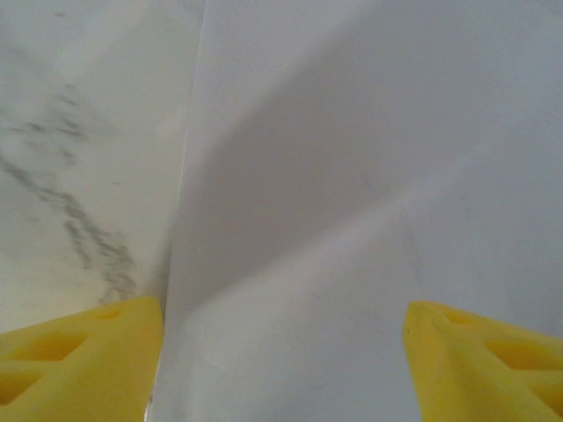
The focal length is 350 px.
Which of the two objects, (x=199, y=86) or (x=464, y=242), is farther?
(x=464, y=242)

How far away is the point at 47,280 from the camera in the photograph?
0.273 feet

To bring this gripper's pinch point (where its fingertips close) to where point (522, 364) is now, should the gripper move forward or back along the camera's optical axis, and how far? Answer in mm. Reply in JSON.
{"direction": "back", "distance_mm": 26}

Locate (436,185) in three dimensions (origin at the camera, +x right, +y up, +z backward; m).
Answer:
(0.065, 0.010, -0.143)

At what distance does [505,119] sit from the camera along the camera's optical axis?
6.28 inches

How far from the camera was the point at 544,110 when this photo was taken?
173 mm

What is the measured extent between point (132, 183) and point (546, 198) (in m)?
0.206

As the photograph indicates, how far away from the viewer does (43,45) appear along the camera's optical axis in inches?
3.05

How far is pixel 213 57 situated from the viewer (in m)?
0.095

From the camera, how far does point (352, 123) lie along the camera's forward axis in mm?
119

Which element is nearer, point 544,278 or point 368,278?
point 368,278

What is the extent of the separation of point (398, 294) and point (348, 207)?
4.6 cm

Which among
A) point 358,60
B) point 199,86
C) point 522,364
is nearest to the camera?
point 522,364

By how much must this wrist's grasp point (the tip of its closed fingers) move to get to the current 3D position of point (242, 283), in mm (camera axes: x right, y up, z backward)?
(-13, 7, -12)

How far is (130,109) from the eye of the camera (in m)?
0.087

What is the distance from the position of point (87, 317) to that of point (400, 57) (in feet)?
0.423

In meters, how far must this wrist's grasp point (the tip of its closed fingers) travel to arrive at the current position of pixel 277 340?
0.025

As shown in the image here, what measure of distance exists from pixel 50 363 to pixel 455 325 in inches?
3.14

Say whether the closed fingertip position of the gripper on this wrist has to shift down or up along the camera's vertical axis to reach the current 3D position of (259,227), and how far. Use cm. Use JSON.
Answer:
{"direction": "up", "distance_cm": 2.4}

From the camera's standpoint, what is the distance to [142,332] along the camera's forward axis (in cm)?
8.3

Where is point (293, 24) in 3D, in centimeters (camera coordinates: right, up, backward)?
(0.4, 5.7, -10.5)

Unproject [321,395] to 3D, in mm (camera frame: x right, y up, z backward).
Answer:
(15, -69, -127)

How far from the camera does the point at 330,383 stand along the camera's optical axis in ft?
0.422

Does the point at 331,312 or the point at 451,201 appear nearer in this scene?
the point at 331,312

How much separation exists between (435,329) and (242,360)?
62mm

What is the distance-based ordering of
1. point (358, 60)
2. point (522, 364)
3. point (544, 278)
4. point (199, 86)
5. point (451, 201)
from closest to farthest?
point (522, 364), point (199, 86), point (358, 60), point (451, 201), point (544, 278)
